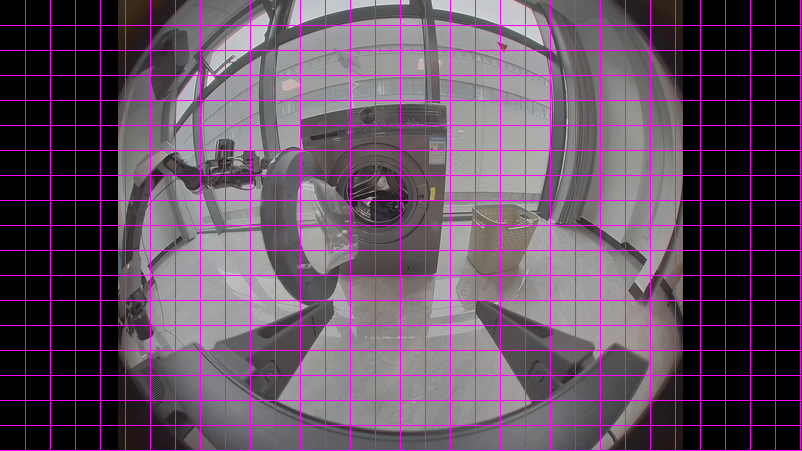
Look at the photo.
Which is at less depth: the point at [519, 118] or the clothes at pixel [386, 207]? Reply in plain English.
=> The clothes at pixel [386, 207] is the nearer one.
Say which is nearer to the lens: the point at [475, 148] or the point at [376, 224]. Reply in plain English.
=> The point at [376, 224], it seems.
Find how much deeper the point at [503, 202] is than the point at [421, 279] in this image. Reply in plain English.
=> The point at [503, 202] is farther by 27.0 inches.
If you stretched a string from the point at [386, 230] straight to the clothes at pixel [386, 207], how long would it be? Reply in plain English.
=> I'd say 6.1 inches.
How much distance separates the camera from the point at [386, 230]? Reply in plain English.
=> Depth: 28.2 inches.
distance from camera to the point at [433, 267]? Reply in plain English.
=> Roughly 32.2 inches from the viewpoint.
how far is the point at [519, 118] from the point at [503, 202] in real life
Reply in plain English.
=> Around 35.8 inches, point to point.
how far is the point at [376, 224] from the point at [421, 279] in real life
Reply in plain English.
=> Best guess: 15.6 inches.
